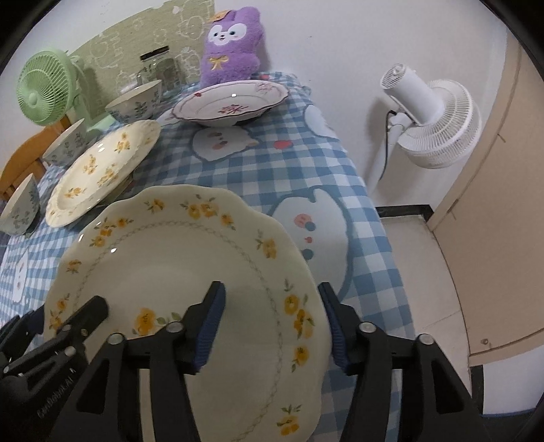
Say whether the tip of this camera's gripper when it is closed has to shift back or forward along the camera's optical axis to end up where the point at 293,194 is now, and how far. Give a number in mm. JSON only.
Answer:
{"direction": "forward", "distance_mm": 49}

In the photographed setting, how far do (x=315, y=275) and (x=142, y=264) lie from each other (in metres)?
0.128

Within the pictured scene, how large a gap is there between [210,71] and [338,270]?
17.37 inches

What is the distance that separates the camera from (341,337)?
2.89 inches

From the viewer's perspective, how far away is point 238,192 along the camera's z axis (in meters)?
0.183

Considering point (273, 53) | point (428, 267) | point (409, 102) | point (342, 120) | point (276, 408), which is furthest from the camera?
point (428, 267)

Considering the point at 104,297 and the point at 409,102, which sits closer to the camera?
the point at 104,297

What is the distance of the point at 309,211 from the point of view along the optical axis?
0.167 m

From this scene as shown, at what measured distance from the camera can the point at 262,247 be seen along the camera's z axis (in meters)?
0.122

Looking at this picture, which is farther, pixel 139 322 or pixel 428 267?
pixel 428 267

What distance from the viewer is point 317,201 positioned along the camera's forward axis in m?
0.173

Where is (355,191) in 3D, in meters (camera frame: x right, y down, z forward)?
(0.078, -0.039, 0.179)

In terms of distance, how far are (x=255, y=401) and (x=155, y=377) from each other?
0.064 m

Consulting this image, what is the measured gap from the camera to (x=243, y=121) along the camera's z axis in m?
0.256

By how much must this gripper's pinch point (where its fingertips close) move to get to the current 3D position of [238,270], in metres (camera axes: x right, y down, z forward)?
(-0.021, -0.014, -0.002)

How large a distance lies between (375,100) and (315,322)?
68.0 cm

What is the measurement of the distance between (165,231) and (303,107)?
0.856ft

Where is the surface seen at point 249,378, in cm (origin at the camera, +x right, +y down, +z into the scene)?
(-1.1, 7.9, 9.4)

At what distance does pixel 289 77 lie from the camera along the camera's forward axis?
15.41 inches

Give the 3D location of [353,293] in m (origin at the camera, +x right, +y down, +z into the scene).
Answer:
(0.055, 0.040, 0.129)

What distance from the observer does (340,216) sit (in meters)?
0.163

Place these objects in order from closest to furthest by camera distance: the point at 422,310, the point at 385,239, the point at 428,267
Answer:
the point at 385,239, the point at 422,310, the point at 428,267

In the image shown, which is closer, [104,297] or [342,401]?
[342,401]

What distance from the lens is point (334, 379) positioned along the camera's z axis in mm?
99

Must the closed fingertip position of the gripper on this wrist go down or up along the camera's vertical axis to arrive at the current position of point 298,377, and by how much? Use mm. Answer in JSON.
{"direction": "down", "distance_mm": 31}

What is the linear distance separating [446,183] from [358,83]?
31.56 inches

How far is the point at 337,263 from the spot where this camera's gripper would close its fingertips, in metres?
0.050
